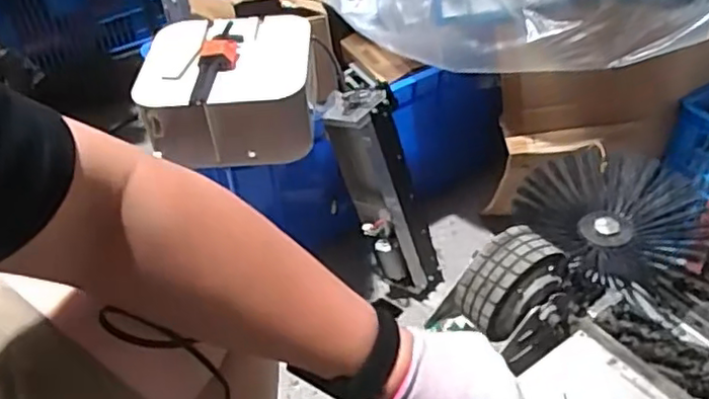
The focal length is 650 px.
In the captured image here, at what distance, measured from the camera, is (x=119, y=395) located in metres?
0.46

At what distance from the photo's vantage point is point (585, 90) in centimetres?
100.9

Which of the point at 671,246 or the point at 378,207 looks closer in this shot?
the point at 671,246

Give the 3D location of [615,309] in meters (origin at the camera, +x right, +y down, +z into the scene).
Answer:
(0.267, 0.112, 0.665)

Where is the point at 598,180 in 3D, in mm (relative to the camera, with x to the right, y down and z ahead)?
(306, -24, 816)

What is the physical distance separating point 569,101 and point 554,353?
0.52m

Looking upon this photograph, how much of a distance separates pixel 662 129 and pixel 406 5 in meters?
0.47

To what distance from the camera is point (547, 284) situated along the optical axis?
0.69 m

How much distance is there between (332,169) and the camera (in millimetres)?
1121

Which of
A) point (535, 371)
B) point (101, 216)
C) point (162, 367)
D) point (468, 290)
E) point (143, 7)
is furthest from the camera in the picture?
point (143, 7)

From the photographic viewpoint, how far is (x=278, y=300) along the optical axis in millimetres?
429

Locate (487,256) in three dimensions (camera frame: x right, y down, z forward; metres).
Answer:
(0.143, 0.061, 0.696)

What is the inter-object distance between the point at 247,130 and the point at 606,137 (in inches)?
22.74

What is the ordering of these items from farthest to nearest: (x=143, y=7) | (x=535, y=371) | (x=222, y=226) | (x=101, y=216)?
(x=143, y=7) → (x=535, y=371) → (x=222, y=226) → (x=101, y=216)

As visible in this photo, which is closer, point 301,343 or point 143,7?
point 301,343

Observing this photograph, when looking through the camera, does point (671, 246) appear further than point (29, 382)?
Yes

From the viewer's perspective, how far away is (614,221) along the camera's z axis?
0.78 meters

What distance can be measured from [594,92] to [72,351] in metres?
0.84

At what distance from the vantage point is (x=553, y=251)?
0.70m

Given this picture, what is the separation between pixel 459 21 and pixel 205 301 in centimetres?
72.7

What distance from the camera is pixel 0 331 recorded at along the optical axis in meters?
0.45

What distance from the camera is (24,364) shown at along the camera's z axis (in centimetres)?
43.6

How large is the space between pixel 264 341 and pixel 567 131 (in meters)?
0.78
